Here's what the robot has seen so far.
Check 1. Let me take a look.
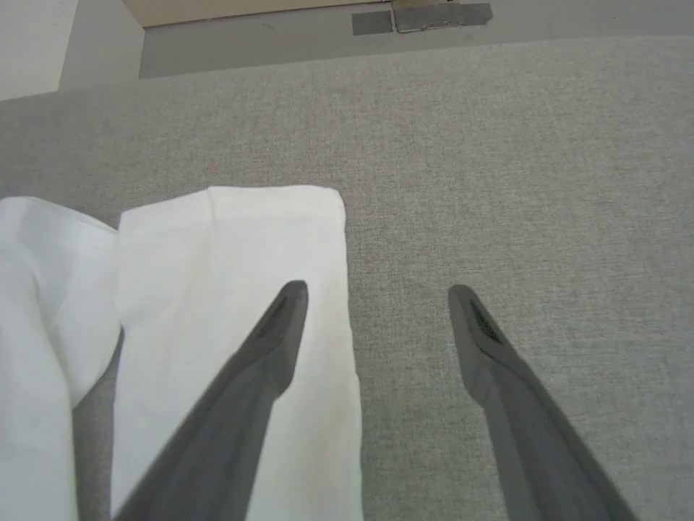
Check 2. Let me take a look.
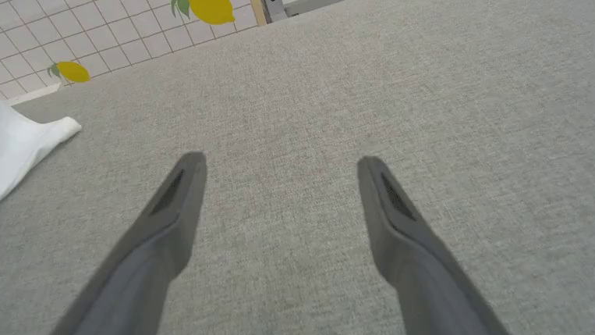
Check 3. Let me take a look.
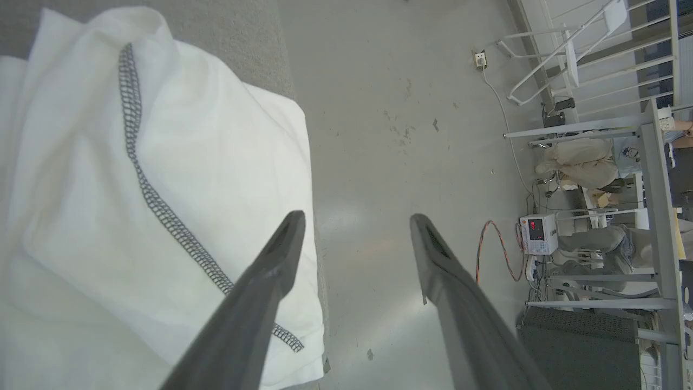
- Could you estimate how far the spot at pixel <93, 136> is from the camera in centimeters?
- 14.2 cm.
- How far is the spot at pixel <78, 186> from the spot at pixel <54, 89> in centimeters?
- 5.3 cm.
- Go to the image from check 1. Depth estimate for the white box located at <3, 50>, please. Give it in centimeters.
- 51.7 cm.
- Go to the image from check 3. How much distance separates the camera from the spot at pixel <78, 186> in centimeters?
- 13.5 cm.
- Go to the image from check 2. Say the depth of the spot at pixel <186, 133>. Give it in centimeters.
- 21.5 cm.
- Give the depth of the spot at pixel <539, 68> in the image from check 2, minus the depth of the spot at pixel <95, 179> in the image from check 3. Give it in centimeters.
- 6.4 cm.
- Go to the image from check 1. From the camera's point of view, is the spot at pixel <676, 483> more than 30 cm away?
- Nope.
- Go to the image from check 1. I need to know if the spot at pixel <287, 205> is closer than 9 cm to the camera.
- Nope.
